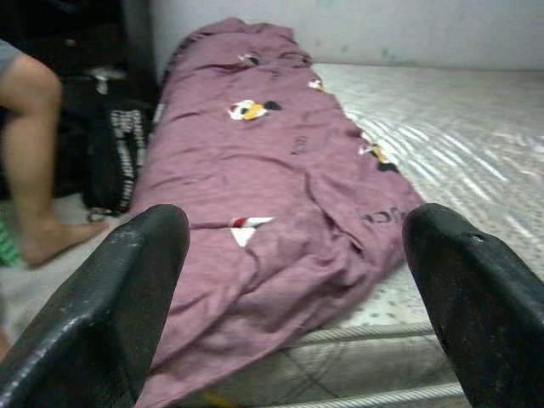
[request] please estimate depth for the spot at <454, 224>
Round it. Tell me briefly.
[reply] 0.08 m or so.
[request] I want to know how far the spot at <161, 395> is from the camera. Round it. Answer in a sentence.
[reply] The spot at <161, 395> sits about 0.28 m away.
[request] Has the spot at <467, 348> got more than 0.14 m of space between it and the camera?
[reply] No
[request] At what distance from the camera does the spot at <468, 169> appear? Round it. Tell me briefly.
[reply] Around 0.68 m.
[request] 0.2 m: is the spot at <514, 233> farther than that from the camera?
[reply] Yes
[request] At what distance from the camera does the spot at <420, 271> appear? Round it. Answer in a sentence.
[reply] The spot at <420, 271> sits about 0.09 m away.
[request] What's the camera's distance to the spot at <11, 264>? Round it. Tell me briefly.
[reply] Roughly 0.92 m.
